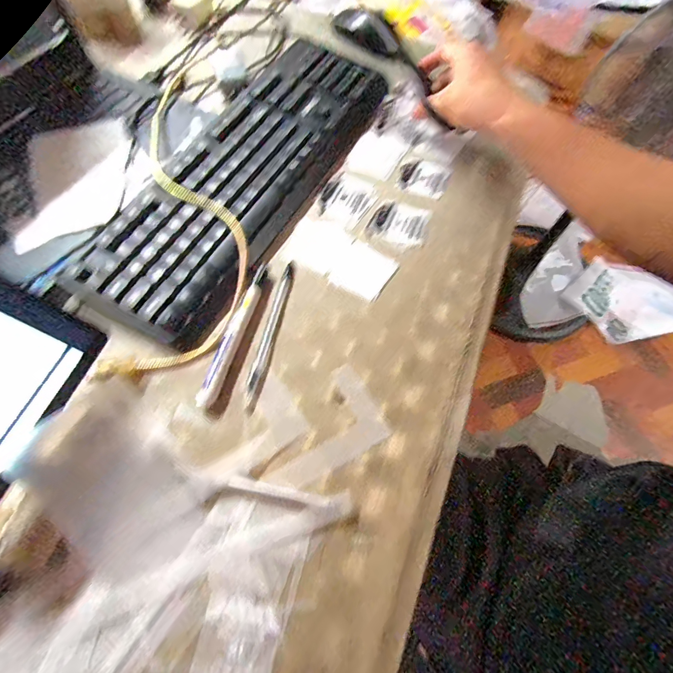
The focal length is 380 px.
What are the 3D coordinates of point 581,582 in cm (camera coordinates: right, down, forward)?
(25.8, 25.9, 40.0)

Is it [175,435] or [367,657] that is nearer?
[367,657]

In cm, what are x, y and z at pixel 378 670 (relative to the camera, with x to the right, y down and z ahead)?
(2.7, 21.5, 24.4)

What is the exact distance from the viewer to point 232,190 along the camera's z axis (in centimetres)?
38.7

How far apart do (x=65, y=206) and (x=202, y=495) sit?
333 millimetres

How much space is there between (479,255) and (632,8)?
213.0 centimetres

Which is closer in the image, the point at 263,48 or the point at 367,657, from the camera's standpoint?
the point at 367,657

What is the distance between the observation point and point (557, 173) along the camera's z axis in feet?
1.202

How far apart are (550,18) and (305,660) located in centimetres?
255.6

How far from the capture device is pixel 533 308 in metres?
1.286

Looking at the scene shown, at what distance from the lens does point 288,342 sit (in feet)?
1.125

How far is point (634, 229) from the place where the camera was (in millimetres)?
349

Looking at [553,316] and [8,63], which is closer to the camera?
[8,63]

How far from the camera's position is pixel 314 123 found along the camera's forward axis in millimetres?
443

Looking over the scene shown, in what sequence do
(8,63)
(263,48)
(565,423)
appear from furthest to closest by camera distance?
1. (565,423)
2. (263,48)
3. (8,63)

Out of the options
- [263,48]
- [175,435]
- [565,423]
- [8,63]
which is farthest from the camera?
[565,423]

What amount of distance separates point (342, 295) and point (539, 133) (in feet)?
0.804

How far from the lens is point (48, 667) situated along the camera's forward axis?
237 mm

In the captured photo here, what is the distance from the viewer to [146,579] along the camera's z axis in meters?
0.259

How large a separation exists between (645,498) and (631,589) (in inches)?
3.64

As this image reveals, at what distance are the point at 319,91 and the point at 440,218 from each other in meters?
0.220

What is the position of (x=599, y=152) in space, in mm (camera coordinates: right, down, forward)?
(238, -166, 344)

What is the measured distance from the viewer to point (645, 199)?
0.337 meters
